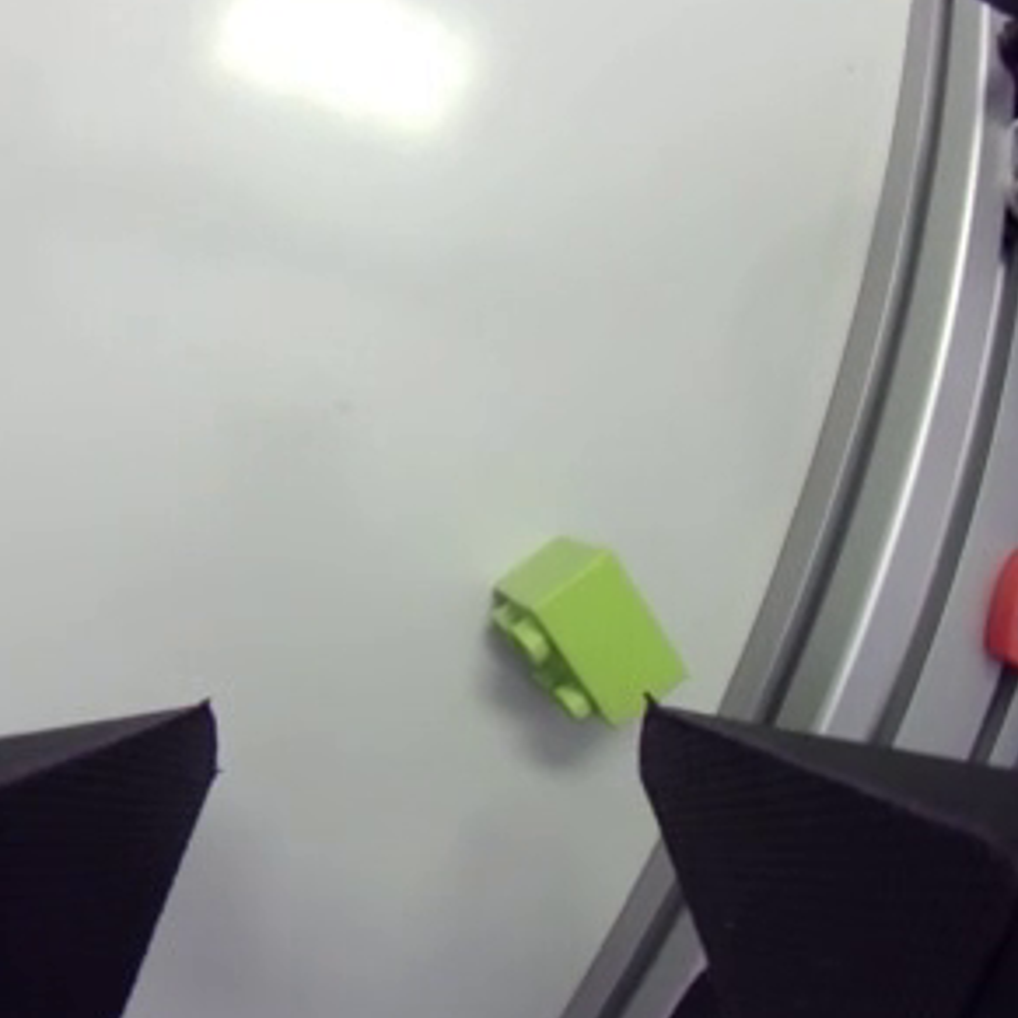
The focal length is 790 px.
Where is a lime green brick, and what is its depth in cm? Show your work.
Position in the image: (589, 624)
Opposite edges: (533, 673), (639, 593)
Span in the image = sqrt((639 - 533)**2 + (673 - 593)**2) = 133 px
True span ~ 2.6 cm
Depth = focal length * true span / span in the image = 790 * 2.6 / 133 = 15.4 cm
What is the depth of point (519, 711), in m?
0.18
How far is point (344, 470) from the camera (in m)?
0.17
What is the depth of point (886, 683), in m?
0.15
